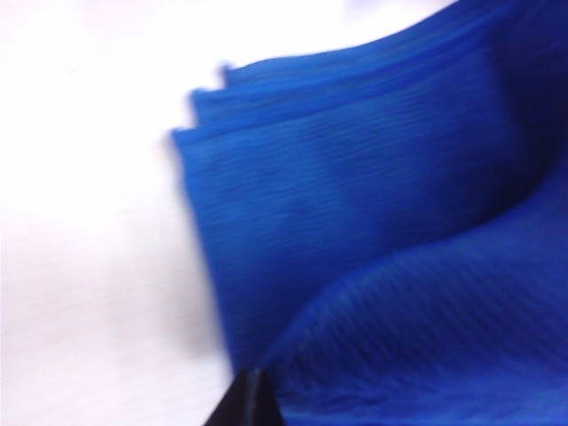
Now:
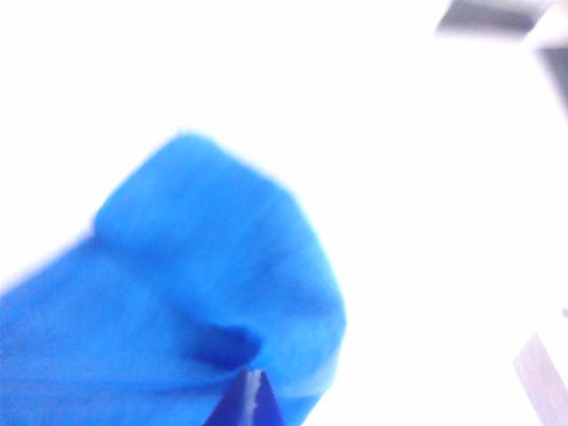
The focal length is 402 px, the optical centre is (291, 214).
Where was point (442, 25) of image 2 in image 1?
out of view
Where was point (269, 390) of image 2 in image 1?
on the gripper
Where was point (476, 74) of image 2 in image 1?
out of view
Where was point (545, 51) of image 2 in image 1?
out of view
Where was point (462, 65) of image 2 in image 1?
out of view
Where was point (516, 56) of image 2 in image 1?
out of view
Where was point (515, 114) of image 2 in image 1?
out of view
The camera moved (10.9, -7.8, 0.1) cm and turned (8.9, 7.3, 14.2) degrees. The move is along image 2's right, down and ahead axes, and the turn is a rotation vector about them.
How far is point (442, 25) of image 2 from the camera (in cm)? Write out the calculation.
Same point in image 1: out of view, so can't triangulate
Depth by eye: about 45.8 cm
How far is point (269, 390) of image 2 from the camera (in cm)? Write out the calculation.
Same point in image 1: it moves with the camera, so can't triangulate
Depth by eye: about 8.3 cm
